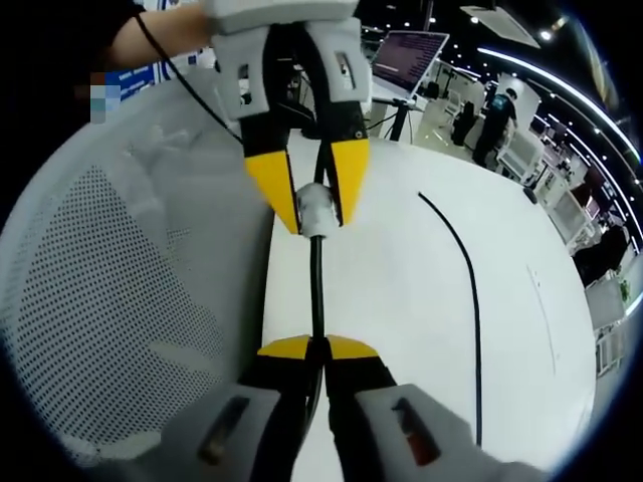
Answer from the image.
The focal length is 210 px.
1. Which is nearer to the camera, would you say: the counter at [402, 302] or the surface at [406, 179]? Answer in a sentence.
Of the counter at [402, 302] and the surface at [406, 179], nearest the camera position is the counter at [402, 302].
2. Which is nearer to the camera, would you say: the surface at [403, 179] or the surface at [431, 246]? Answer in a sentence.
Of the surface at [403, 179] and the surface at [431, 246], nearest the camera position is the surface at [431, 246].
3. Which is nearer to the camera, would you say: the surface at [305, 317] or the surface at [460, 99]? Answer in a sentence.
Of the surface at [305, 317] and the surface at [460, 99], nearest the camera position is the surface at [305, 317].
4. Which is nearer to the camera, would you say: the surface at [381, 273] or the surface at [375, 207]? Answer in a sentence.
Of the surface at [381, 273] and the surface at [375, 207], nearest the camera position is the surface at [381, 273].
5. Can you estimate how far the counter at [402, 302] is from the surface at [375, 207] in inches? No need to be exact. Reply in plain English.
Straight-line distance, the surface at [375, 207] to the counter at [402, 302]: 7 inches.
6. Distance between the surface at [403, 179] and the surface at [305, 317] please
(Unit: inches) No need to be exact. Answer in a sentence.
The 3D distance between the surface at [403, 179] and the surface at [305, 317] comes to 14 inches.
